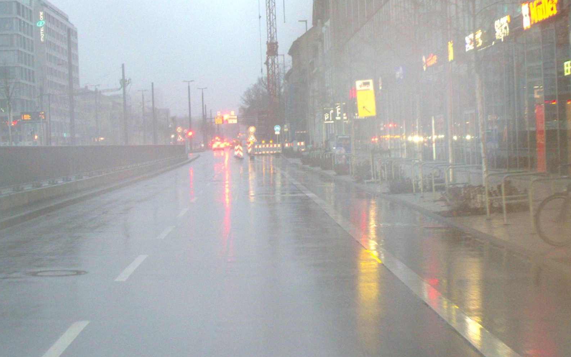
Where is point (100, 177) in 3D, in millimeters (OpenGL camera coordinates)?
(-6014, 48, -40014)

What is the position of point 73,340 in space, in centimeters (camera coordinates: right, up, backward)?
(-170, -129, -991)

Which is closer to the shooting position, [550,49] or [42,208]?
[550,49]

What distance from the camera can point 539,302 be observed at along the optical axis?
13988 mm

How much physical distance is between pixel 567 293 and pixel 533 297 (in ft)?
1.26

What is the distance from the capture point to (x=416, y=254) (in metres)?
42.4

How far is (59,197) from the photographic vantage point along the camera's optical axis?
30458 mm

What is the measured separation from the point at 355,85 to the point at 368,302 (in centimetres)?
744

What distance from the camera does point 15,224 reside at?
2285cm

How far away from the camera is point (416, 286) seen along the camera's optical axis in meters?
42.4

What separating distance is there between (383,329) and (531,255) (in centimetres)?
2882

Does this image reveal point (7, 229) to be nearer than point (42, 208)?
Yes

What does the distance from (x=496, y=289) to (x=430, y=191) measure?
20.6 meters

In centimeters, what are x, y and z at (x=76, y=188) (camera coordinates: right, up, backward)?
(-564, -27, -3324)

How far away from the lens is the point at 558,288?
1376cm

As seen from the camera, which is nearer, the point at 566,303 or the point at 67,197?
the point at 566,303

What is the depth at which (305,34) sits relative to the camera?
42.3 meters

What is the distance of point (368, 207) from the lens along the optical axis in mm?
42542

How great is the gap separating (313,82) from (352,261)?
248 inches

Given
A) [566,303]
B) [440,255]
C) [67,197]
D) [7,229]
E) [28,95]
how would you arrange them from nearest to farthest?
[566,303]
[7,229]
[67,197]
[440,255]
[28,95]

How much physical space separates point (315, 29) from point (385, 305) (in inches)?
383

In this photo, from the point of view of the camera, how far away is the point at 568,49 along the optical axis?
1389 centimetres

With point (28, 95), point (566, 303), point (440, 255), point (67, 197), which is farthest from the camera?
point (28, 95)
